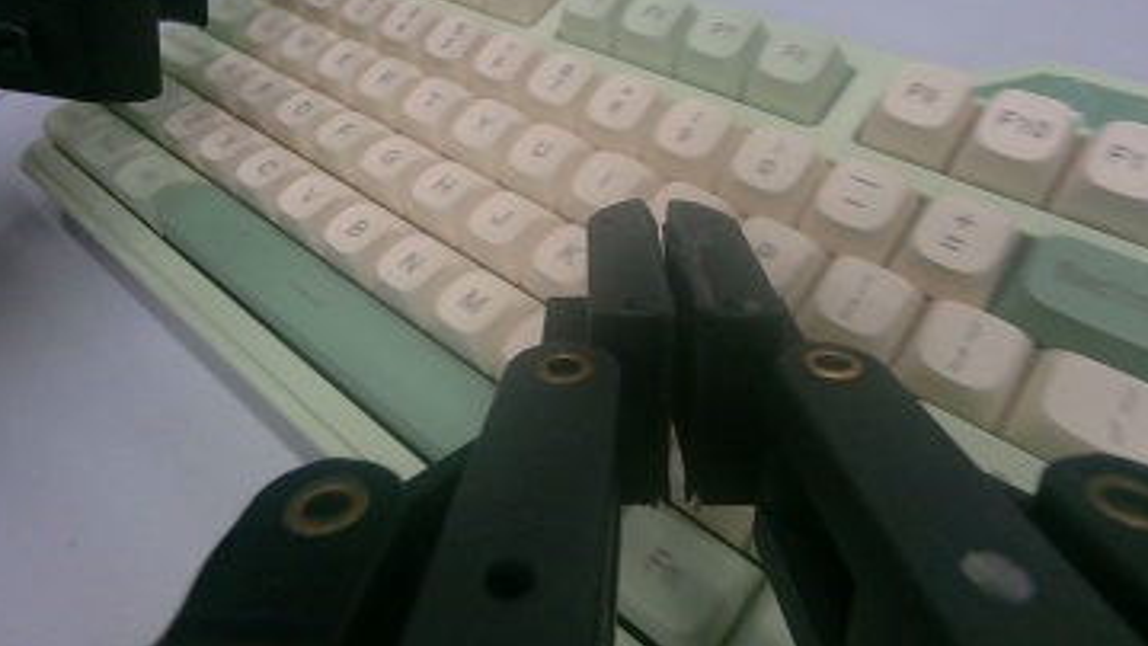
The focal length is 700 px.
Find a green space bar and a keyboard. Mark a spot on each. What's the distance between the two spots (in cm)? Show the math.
Green space bar: at (388, 366), depth: about 13.5 cm
Keyboard: at (439, 87), depth: about 17.6 cm
Gap across the image: about 6.4 cm
Depth gap = 17.6 - 13.5 = 4.1 cm
Distance = sqrt(gap across the image^2 + depth gap^2) = sqrt(6.4^2 + 4.1^2) = 7.6 cm
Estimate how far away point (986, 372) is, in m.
0.11
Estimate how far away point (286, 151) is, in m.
0.18
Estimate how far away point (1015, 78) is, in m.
0.15
